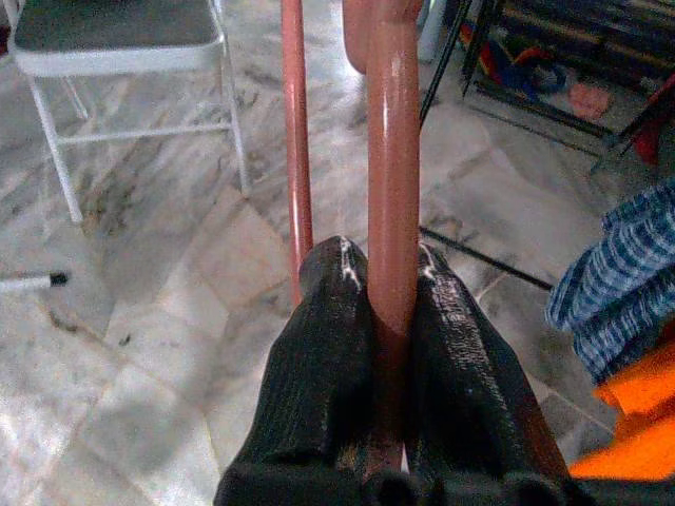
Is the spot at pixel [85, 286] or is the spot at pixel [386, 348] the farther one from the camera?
spot at pixel [85, 286]
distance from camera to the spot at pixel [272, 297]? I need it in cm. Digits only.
97.9
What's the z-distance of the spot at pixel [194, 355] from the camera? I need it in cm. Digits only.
87.5
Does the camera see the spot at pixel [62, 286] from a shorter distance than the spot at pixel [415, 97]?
No
